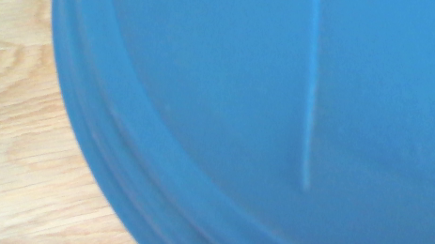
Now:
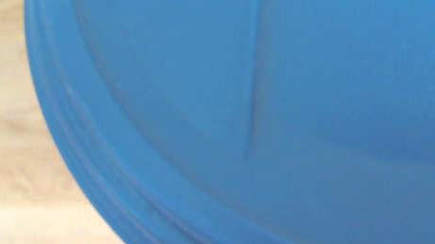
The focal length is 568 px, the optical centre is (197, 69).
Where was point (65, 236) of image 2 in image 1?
out of view
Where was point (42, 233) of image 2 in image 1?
out of view
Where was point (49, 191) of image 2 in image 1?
out of view
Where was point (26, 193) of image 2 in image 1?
out of view
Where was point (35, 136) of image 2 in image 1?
out of view
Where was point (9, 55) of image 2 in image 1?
out of view
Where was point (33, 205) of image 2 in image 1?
out of view
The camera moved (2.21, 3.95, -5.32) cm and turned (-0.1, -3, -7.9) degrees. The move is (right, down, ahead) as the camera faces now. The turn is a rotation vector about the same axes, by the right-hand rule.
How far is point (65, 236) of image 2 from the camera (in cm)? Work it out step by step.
Same point in image 1: out of view, so can't triangulate
Depth by eye ≈ 30.7 cm
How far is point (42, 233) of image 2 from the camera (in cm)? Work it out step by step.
Same point in image 1: out of view, so can't triangulate
Depth by eye ≈ 30.8 cm
